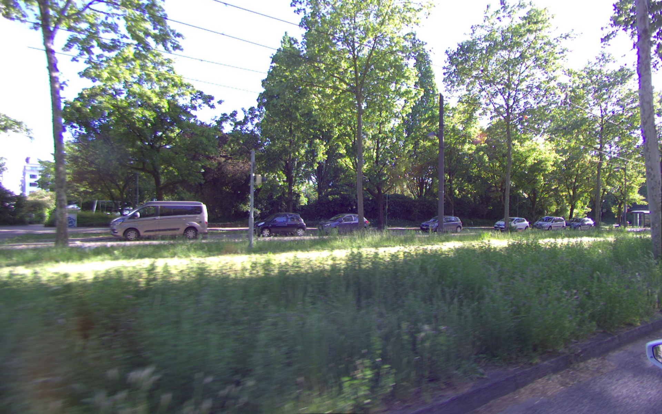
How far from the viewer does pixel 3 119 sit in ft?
73.6

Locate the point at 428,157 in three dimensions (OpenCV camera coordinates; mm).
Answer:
(10584, -5525, 37742)

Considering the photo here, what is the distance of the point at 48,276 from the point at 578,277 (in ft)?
29.5

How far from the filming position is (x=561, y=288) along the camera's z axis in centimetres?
455

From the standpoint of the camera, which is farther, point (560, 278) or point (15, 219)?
point (15, 219)

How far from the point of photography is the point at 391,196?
1585 inches

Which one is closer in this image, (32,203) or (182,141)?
(182,141)

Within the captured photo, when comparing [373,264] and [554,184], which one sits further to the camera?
[554,184]

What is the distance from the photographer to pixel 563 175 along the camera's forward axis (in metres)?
46.3

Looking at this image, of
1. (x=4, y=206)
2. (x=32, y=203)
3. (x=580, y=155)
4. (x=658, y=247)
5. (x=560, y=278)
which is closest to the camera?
(x=560, y=278)

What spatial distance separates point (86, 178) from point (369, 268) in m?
30.9

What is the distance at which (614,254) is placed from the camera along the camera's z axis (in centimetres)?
691

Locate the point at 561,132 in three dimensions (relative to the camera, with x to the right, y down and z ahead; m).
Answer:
(18.62, -6.04, 27.71)

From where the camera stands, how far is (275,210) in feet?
114

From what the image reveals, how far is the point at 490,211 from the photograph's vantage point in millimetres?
52224

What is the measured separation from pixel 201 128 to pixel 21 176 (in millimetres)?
34661

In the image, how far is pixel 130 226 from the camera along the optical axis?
59.3ft

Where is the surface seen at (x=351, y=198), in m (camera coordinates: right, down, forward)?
(1.92, -1.16, 36.94)

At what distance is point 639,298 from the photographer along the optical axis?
4114 mm

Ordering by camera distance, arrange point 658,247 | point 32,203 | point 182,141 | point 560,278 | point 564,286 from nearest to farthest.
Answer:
1. point 560,278
2. point 564,286
3. point 658,247
4. point 182,141
5. point 32,203

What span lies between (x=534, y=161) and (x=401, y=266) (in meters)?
38.7

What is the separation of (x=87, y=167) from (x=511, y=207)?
52156mm

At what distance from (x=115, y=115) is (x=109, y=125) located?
386 cm
